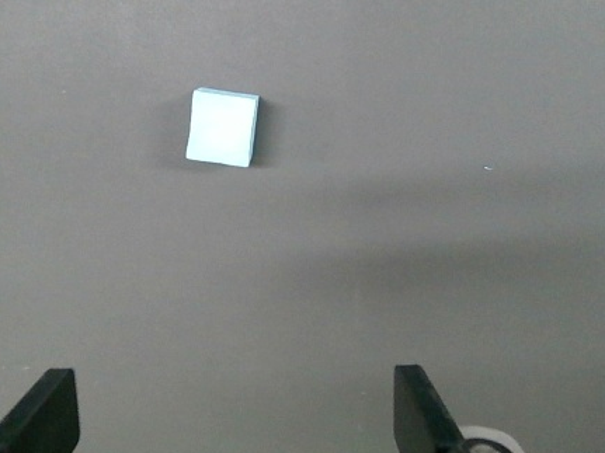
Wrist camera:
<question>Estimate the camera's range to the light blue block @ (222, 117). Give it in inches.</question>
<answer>I'd say 19.4 in.</answer>
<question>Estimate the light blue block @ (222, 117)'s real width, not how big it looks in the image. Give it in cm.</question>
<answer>About 5.7 cm.</answer>
